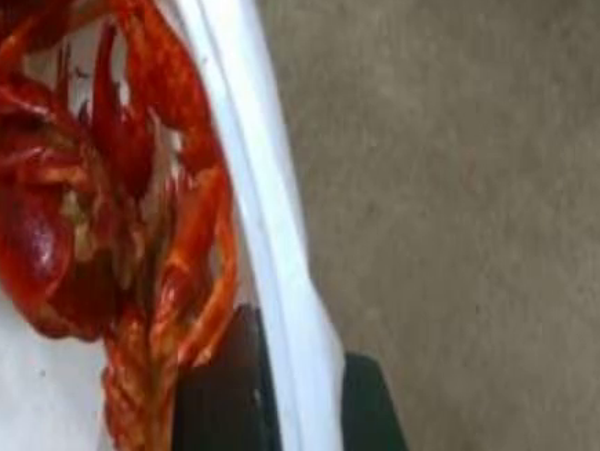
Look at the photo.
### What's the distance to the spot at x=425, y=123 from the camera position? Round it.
About 71 centimeters.

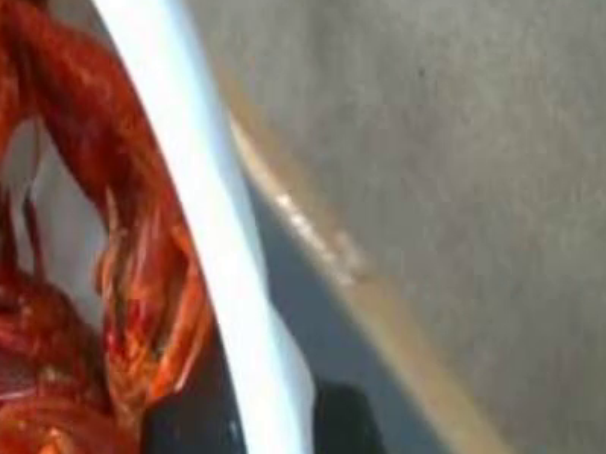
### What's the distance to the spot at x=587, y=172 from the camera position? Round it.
About 92 centimeters.

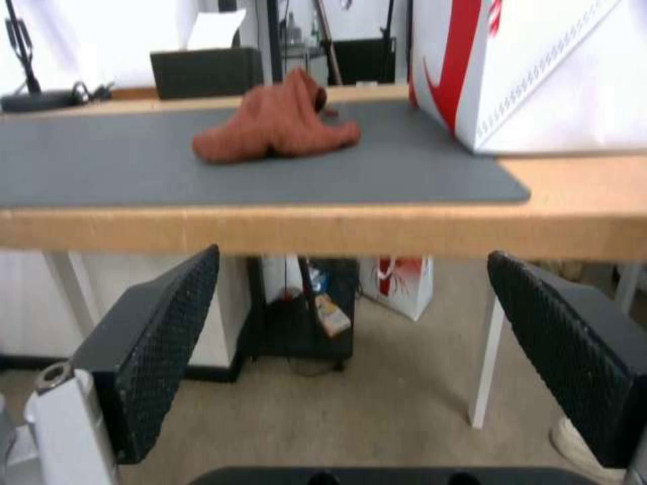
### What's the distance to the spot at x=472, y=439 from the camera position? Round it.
About 100 centimeters.

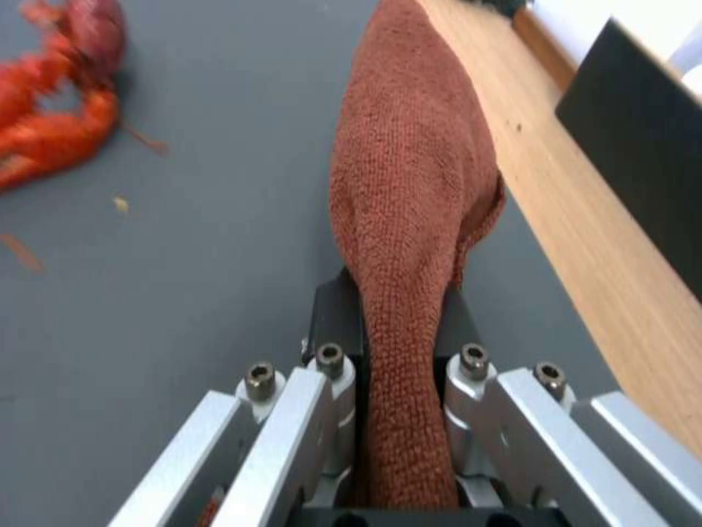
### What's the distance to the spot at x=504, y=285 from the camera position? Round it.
About 23 centimeters.

